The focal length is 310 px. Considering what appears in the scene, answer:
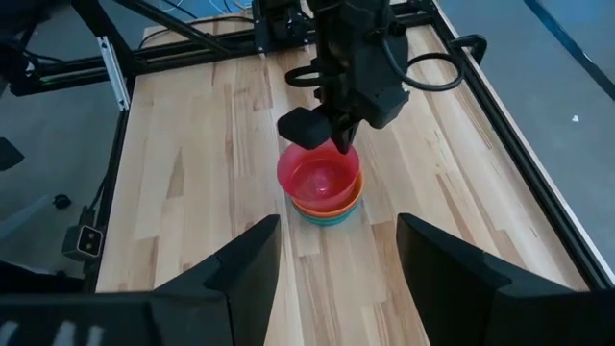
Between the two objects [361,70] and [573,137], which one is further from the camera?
[573,137]

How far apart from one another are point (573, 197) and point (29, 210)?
8.825ft

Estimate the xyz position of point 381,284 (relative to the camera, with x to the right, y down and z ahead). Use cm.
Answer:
(10.3, 16.5, 46.6)

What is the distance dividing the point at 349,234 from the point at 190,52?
1.963 feet

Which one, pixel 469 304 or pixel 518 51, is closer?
pixel 469 304

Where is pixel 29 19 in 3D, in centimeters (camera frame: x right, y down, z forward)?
(-240.3, -130.0, 261.5)

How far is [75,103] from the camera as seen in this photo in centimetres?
204.5

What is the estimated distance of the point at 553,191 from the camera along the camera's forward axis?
0.50 m

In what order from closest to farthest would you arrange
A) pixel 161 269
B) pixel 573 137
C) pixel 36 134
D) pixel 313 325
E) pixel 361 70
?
pixel 361 70
pixel 313 325
pixel 161 269
pixel 573 137
pixel 36 134

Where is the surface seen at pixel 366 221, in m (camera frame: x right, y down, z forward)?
(0.088, 0.079, 0.518)

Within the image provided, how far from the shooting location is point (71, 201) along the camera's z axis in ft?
5.42

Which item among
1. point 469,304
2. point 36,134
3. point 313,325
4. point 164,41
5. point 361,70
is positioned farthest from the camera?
point 36,134

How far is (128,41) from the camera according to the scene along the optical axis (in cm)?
78.6

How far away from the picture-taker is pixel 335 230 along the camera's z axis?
0.52 metres

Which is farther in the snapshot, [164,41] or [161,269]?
[164,41]

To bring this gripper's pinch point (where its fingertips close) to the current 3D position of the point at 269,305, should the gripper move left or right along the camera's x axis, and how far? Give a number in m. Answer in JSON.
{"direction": "left", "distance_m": 0.023}

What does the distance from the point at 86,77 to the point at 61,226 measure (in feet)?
4.01

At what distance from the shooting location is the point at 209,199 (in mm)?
562

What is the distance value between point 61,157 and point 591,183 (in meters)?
2.85

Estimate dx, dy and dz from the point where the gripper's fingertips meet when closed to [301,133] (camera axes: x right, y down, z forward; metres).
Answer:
(-0.025, -0.066, 0.255)

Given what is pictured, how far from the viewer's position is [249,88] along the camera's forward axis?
2.307 ft

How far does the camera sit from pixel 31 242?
1547mm

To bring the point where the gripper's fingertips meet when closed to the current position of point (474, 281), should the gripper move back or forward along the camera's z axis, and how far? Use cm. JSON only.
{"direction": "back", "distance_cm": 4.6}

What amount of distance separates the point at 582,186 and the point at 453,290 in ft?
6.23

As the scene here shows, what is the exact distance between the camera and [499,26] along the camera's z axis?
7.014 feet

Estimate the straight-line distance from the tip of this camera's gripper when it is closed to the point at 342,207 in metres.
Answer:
0.37

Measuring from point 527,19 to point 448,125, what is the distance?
2201mm
